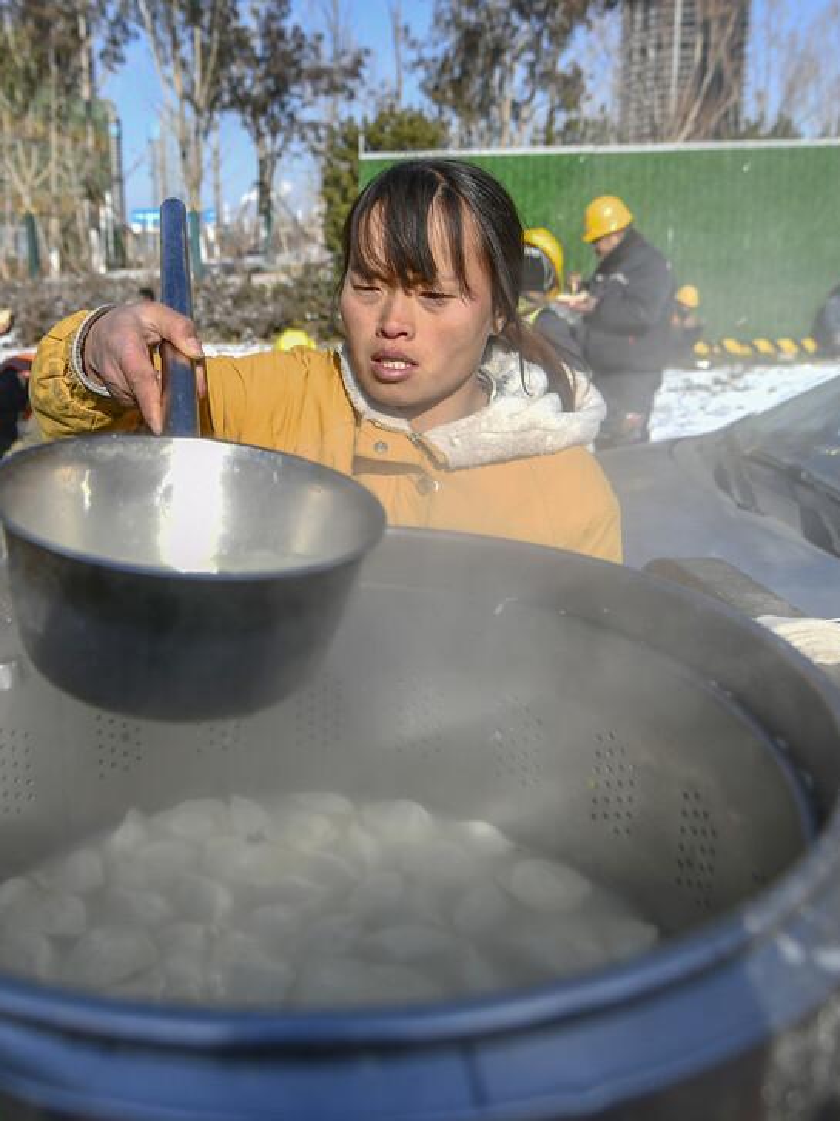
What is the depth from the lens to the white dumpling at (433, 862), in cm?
149.2
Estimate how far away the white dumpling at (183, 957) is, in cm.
121.6
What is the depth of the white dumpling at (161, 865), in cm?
147.3
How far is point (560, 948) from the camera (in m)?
1.199
